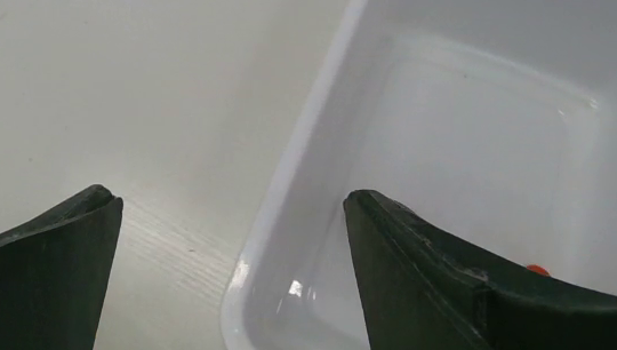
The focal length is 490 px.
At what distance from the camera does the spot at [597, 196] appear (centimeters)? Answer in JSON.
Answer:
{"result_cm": 52.3}
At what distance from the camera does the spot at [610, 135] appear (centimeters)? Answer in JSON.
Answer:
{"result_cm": 53.9}
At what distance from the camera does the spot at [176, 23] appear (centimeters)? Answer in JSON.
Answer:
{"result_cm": 55.0}
